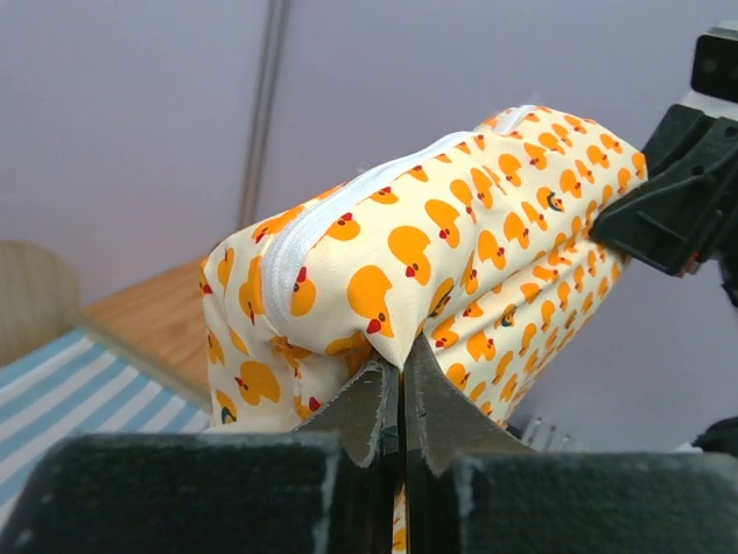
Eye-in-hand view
Which lies at a shorter distance from the camera: the surface at (377, 358) or the surface at (528, 352)? Answer: The surface at (377, 358).
Compare the surface at (408, 355) with the surface at (548, 503): which one is closer to the camera? Answer: The surface at (548, 503).
What's the depth of the surface at (387, 338) in this frame? No need to be exact. Answer: 5 inches.
Please tell me the depth of the surface at (717, 196) as seen from the camera. No need to be exact. Answer: 12 inches.
depth of the surface at (177, 321)
No need to be exact. Answer: 36 inches.
What is the distance between the surface at (408, 355) and the surface at (528, 352), measured point to point? No need to be exact. Answer: 4 inches.
